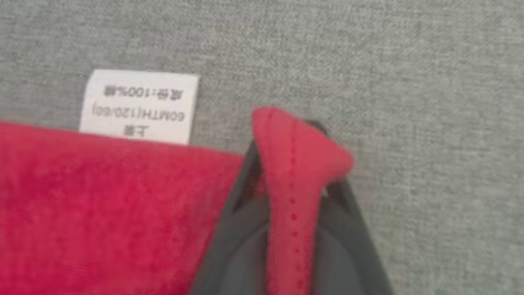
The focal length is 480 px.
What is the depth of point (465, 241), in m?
0.10
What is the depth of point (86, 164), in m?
0.10
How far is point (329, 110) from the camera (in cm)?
10.8
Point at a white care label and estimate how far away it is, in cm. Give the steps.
Pixel: (141, 105)
Endpoints: (83, 96), (194, 110)
Span in the image = √((194 - 83)² + (110 - 96)²) = 112 px
True span ≈ 2.6 cm
Distance from the camera = focal length · true span / span in the image = 480 · 2.6 / 112 = 11.1 cm
